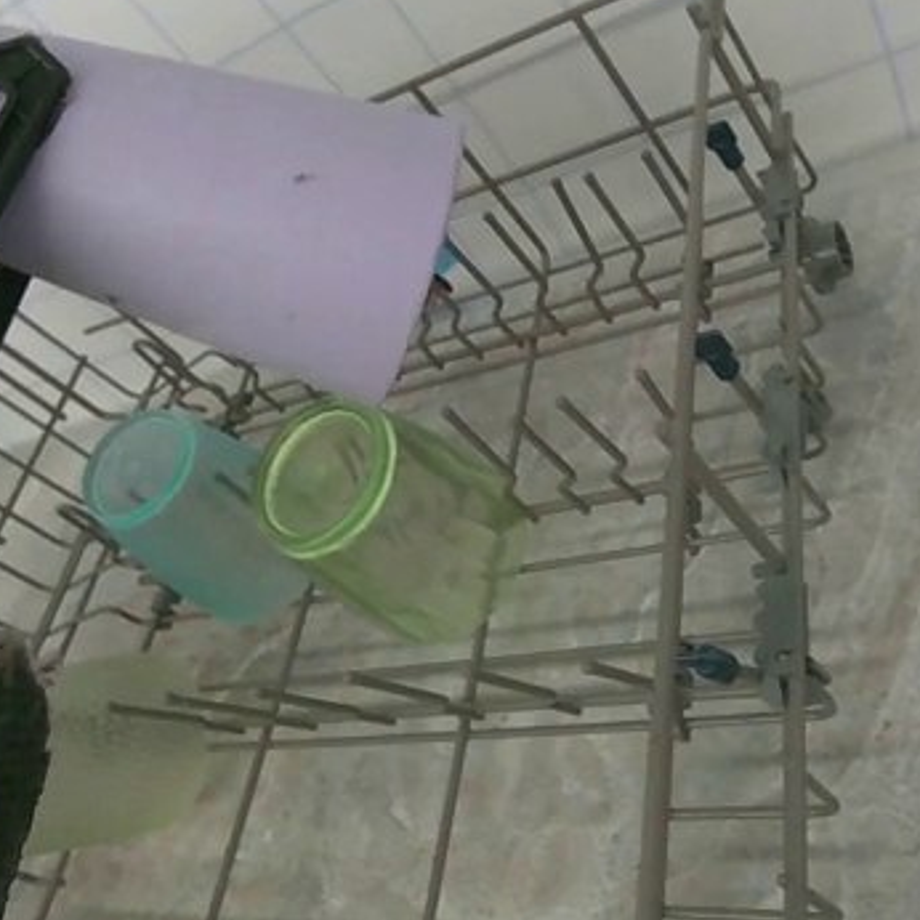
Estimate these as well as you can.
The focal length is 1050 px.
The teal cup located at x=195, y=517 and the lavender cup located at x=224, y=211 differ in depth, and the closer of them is the lavender cup.
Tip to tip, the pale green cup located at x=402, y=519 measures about 107 millimetres.
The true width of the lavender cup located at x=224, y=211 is 70 millimetres.
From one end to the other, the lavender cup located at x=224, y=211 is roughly 102 millimetres.
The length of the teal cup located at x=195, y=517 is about 115 millimetres.
